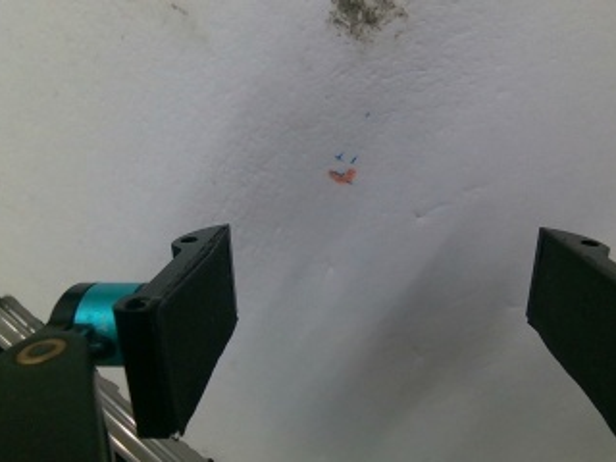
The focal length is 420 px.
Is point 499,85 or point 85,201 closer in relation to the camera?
point 499,85

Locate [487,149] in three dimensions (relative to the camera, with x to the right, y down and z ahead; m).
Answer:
(0.058, -0.026, 0.130)

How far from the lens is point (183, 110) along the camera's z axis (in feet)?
0.523

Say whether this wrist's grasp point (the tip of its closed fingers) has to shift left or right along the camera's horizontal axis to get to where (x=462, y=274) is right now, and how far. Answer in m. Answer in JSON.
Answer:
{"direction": "right", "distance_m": 0.034}

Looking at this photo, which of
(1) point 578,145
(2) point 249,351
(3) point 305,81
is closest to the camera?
(1) point 578,145

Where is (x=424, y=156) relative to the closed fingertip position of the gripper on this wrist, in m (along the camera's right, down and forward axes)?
(0.020, -0.032, 0.024)

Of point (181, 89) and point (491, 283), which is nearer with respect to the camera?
point (491, 283)

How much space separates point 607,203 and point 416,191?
0.194ft

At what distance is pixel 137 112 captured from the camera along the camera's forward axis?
0.165 m

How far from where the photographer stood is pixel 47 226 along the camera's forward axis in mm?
187

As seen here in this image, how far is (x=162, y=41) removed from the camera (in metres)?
0.157

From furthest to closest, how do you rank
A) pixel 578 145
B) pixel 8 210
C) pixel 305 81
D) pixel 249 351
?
pixel 8 210
pixel 249 351
pixel 305 81
pixel 578 145

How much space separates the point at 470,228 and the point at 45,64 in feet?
0.576

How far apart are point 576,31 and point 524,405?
12.3 centimetres

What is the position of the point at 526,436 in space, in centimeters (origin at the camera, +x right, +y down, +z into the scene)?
(7.7, 7.3, 14.1)

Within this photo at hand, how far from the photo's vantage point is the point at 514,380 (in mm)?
139

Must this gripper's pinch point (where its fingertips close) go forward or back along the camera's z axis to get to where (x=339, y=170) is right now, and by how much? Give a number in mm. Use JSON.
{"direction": "forward", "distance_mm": 33}

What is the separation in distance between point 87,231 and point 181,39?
0.088 m

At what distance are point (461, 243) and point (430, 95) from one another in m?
0.050

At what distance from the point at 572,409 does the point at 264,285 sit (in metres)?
0.117

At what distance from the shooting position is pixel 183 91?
0.158 m

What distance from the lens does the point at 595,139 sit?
12.1 centimetres

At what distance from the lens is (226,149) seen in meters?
0.157

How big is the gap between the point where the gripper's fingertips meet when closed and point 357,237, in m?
0.036

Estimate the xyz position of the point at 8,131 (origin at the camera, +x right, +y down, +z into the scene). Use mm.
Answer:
(-125, -42, 185)

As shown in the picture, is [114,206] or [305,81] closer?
[305,81]

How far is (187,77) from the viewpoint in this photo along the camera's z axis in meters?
0.157
